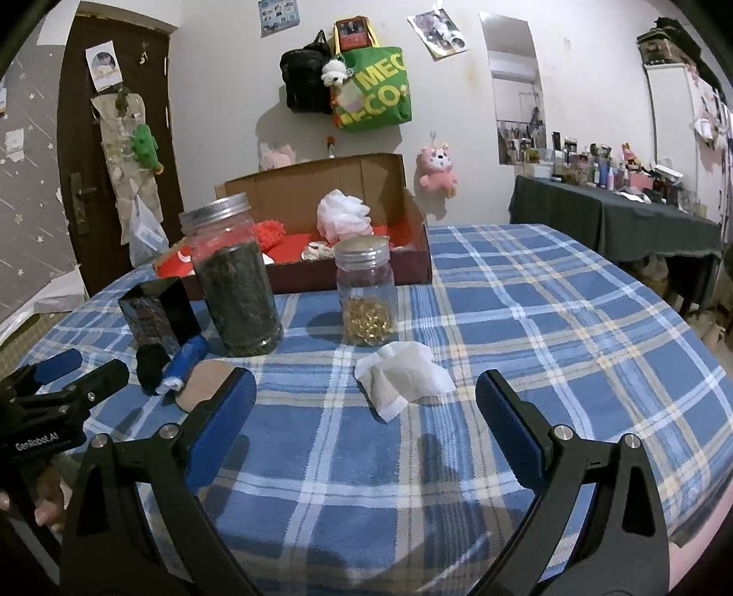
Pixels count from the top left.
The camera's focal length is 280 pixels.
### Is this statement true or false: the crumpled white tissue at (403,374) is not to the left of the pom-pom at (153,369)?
True

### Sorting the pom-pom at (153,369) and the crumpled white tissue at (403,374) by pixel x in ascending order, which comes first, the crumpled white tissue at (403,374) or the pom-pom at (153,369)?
The pom-pom

